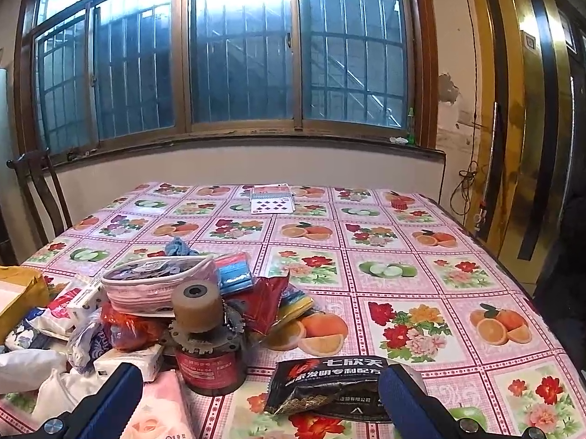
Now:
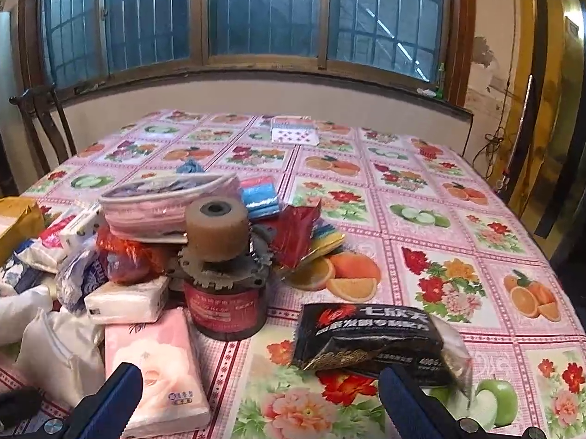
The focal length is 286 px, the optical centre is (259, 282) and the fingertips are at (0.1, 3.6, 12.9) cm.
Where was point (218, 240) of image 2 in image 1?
[197, 316]
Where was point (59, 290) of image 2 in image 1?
[70, 355]
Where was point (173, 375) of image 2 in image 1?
[168, 423]
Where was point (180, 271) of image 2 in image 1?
[171, 340]
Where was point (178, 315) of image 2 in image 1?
[172, 376]
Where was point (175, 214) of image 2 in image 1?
[164, 295]
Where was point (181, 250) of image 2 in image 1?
[171, 323]
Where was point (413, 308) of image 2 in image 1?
[373, 356]
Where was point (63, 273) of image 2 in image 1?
[74, 341]
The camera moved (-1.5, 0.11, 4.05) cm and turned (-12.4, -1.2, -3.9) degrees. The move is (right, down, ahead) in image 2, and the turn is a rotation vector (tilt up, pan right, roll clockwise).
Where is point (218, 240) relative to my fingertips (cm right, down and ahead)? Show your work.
Same point in image 1: (197, 316)
Lens distortion: small
Corrected for the turn = (197, 316) rotated by (12.4, 1.2, 3.9) degrees = (203, 250)
Parallax in x = 203 - 218 = -15 px
Pixels from centre = 203 - 259 = -56 px
Depth = (focal length · move right - pixels from centre · move ahead) / parallax = (286 · (-1.5) - (-56) · 4.05) / (-15) = (-429 - (-226.8)) / (-15) = -202.2 / (-15) = 13.5 cm
Right of the camera = (x - centre x) · depth / focal length = (218 - 259) · 13.5 / 286 = -1.9 cm
Down from the camera = (y - centre y) · depth / focal length = (240 - 282) · 13.5 / 286 = -2.0 cm
Offset = (right, down, depth) - fingertips = (-1.9, -2.0, 13.5) - (0.1, 3.6, 12.9) = (-2.0, -5.6, 0.6) cm
Between the fingers? no
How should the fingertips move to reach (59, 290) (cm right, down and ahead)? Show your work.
Same point in image 1: (70, 355)
Lens distortion: too large to triangulate
Estimated depth ≈ 16.6 cm
Right of the camera ≈ -14.1 cm
Down from the camera ≈ 0.6 cm
Offset = (right, down, depth) - fingertips = (-14.1, 0.6, 16.6) - (0.1, 3.6, 12.9) = (-14.2, -3.0, 3.7) cm
Between the fingers? no
